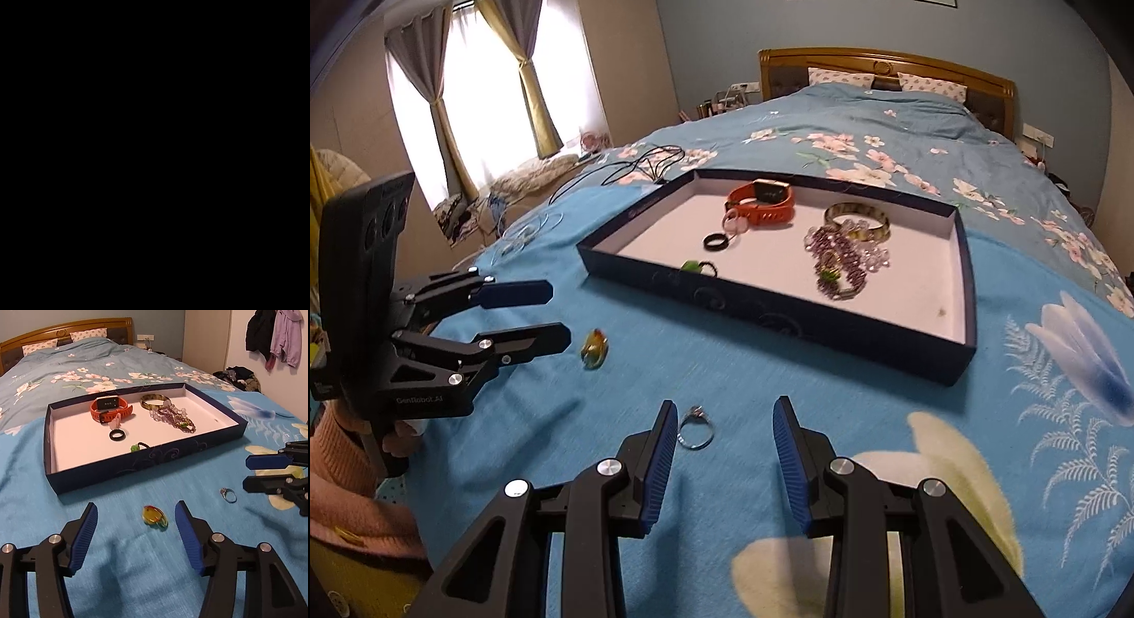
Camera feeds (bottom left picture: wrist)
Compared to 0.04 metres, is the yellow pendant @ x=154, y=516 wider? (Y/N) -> N
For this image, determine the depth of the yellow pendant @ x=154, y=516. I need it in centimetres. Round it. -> 15 centimetres
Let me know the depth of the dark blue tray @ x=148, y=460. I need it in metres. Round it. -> 0.19 metres
